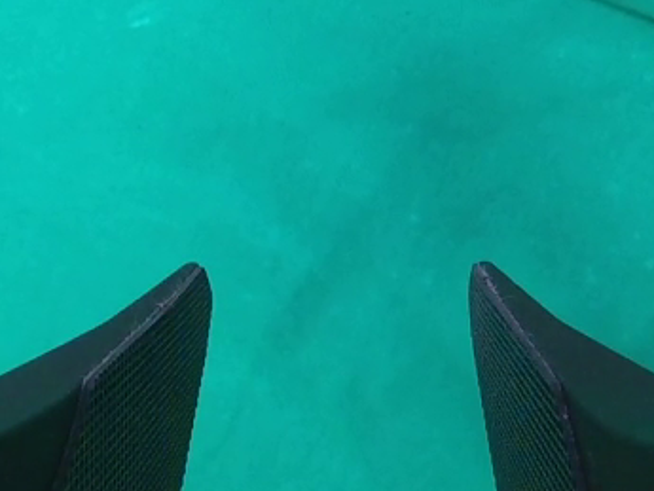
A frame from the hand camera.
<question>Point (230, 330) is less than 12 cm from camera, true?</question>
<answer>no</answer>
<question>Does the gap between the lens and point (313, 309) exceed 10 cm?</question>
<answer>yes</answer>
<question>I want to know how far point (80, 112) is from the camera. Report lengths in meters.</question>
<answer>about 0.300 m</answer>
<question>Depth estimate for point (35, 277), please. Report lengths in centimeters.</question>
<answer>about 31.5 cm</answer>
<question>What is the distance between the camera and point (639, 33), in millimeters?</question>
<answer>about 227 mm</answer>
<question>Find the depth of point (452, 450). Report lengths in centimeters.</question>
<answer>about 26.2 cm</answer>
